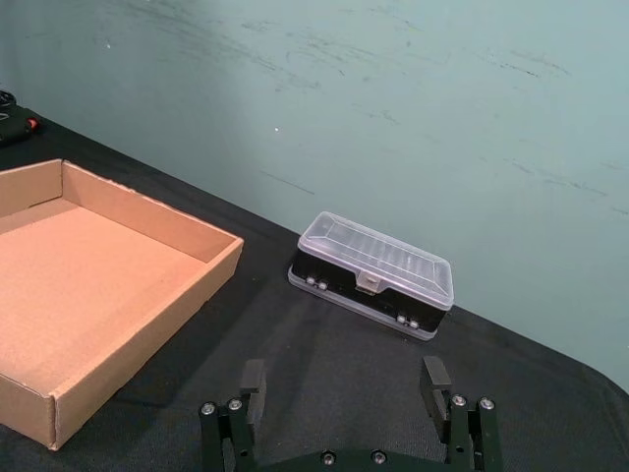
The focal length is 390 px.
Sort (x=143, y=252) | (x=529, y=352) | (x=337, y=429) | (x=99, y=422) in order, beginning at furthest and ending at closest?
(x=529, y=352) → (x=143, y=252) → (x=337, y=429) → (x=99, y=422)

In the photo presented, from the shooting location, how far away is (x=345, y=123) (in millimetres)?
686

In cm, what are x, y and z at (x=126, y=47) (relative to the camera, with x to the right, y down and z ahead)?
(-38.2, -38.6, 78.2)

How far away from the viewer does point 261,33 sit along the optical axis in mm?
681

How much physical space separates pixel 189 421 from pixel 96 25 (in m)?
0.86

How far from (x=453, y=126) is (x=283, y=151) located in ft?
1.01

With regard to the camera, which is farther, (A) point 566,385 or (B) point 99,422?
(A) point 566,385

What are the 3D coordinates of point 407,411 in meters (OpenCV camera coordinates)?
(0.071, 0.133, 0.293)

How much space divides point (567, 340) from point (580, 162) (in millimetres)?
322

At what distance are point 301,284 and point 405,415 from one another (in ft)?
0.49

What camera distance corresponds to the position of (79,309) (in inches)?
10.79

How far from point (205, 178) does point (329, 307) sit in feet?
1.80

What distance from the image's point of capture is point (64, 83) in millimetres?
867

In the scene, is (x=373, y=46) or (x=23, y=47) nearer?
(x=373, y=46)

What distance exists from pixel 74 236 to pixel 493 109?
1.942 feet

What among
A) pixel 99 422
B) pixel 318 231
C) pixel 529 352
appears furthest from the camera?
pixel 529 352

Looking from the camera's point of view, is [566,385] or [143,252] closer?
[143,252]

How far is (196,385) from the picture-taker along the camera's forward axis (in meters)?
0.26

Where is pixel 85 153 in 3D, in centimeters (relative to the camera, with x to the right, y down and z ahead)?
(-29.1, -10.6, 49.1)

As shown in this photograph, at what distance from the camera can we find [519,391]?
1.185 feet

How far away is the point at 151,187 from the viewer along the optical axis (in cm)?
46.8

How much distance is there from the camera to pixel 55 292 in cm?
28.0

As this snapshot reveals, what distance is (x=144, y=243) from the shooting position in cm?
36.8
